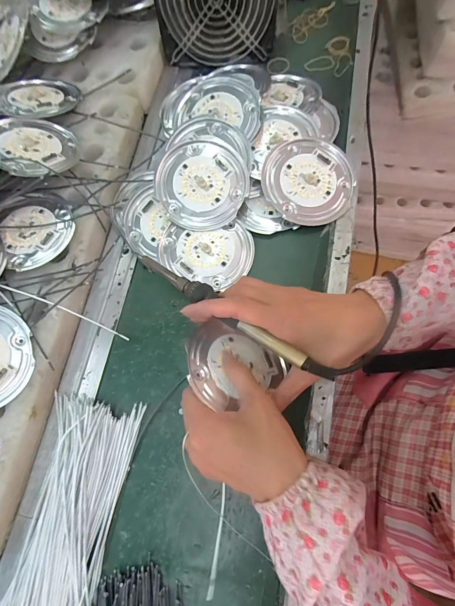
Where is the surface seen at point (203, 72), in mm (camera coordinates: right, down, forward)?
(-38, -331, 486)

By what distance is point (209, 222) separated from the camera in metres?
0.357

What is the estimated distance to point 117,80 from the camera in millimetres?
438

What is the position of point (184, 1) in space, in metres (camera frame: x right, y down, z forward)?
(-0.054, -0.361, 0.414)

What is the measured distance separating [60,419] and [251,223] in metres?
0.297

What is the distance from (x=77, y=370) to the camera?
30.9 centimetres

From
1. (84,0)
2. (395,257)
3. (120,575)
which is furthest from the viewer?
(395,257)

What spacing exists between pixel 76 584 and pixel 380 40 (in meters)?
1.021

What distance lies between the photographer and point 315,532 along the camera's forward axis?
0.170m

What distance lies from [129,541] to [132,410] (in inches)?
4.57

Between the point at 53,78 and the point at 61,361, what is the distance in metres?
0.392

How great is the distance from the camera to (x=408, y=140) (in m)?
0.783

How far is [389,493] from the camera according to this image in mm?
320

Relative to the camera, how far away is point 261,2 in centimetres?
41.8

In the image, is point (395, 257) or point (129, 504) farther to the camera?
point (395, 257)

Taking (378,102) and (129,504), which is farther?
(378,102)

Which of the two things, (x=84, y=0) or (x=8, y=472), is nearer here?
(x=8, y=472)

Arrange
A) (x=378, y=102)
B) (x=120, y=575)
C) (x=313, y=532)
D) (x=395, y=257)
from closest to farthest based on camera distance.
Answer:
(x=313, y=532), (x=120, y=575), (x=378, y=102), (x=395, y=257)

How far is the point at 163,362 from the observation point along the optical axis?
308mm

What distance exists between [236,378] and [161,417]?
10.2cm

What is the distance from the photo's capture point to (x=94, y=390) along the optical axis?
0.980 ft

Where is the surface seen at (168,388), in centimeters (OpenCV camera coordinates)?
(-6.1, 9.0, 29.6)

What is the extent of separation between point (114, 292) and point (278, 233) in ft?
0.659
